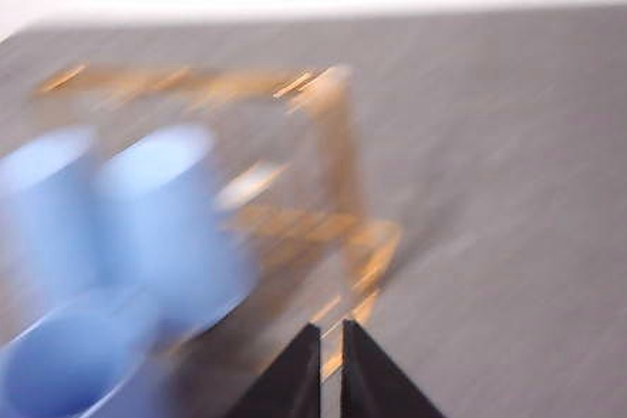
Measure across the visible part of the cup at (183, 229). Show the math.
Physical size ≈ 6.6 cm
Opposite edges: (112, 252), (224, 216)
Size in pixels = √((224 - 112)² + (252 - 216)²) = 118 px
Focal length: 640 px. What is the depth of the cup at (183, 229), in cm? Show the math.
Depth = focal length × physical size / size in pixels = 640 × 6.6 / 118 = 35.8 cm
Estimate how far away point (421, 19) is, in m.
0.66
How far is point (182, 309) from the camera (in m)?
0.37
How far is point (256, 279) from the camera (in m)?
0.44
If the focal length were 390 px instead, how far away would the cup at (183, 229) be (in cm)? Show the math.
Depth = focal length × physical size / size in pixels = 390 × 6.6 / 118 = 21.8 cm
